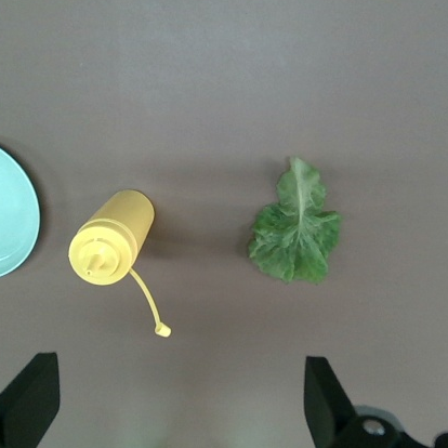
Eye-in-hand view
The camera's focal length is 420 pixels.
Moving a pointer rightward across the image, is the green lettuce leaf reached after the yellow squeeze bottle near column 112, row 237? yes
Which side of the green lettuce leaf is the inner side, facing the yellow squeeze bottle near column 112, row 237, in the image, right or left? left
